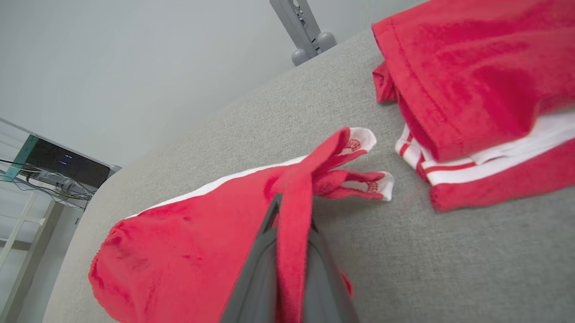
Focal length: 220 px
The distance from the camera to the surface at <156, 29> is 51.1 cm.
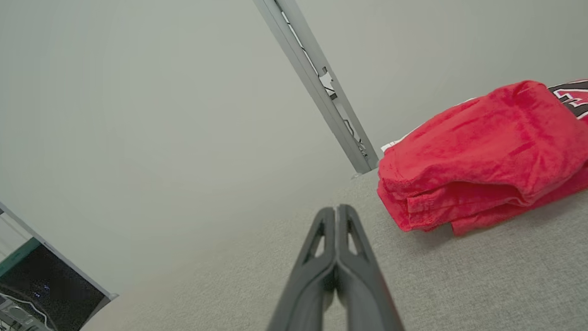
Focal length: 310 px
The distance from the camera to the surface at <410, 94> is 67.7 cm.
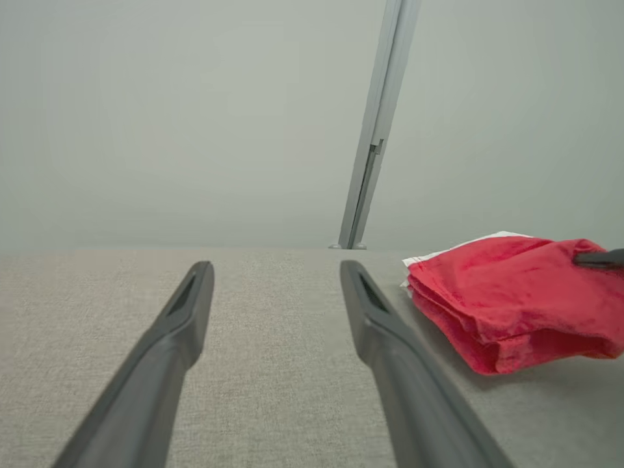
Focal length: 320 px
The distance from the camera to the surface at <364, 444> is 21.4 cm.
